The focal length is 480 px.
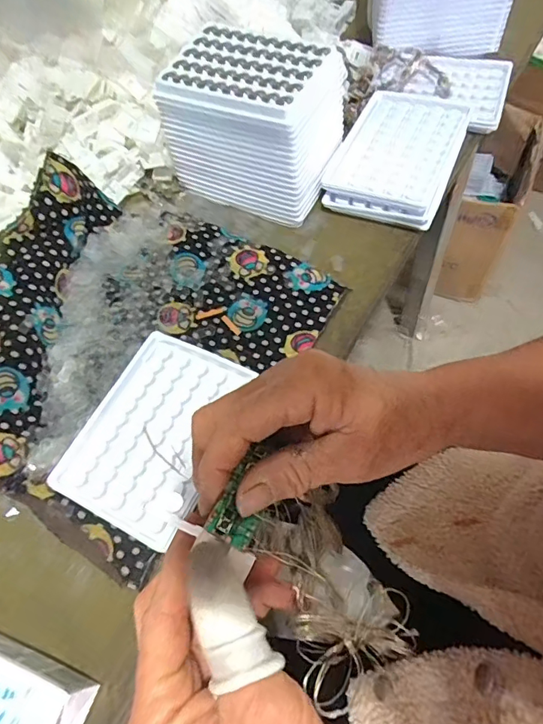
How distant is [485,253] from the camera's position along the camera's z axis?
1.00 meters

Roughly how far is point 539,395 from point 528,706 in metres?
0.14

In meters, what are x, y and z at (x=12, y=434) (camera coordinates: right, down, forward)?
(-0.182, 0.051, 0.336)

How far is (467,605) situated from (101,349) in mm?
329

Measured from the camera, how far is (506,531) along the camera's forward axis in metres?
0.37

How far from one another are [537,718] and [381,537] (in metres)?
0.23

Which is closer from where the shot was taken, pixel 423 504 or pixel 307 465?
pixel 307 465

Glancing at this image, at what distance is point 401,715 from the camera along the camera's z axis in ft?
1.18

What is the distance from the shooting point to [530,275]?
48.72 inches

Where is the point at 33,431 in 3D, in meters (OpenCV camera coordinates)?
(-0.173, 0.051, 0.348)

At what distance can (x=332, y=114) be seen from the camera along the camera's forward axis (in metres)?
0.40

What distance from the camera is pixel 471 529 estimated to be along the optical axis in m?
0.41

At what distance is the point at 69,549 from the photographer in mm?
312

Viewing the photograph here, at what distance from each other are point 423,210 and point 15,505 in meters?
0.38

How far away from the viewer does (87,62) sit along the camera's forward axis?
0.47m

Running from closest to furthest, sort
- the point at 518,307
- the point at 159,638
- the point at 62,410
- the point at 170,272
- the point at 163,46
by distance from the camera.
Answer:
the point at 159,638, the point at 62,410, the point at 170,272, the point at 163,46, the point at 518,307

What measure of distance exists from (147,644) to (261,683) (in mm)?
49

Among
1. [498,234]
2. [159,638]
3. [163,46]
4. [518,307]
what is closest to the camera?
[159,638]

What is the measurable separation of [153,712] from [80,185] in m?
0.38

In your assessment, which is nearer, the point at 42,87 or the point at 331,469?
the point at 331,469

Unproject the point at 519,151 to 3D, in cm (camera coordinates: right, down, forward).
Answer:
(56.5, -48.0, 108.9)

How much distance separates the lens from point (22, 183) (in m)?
0.46
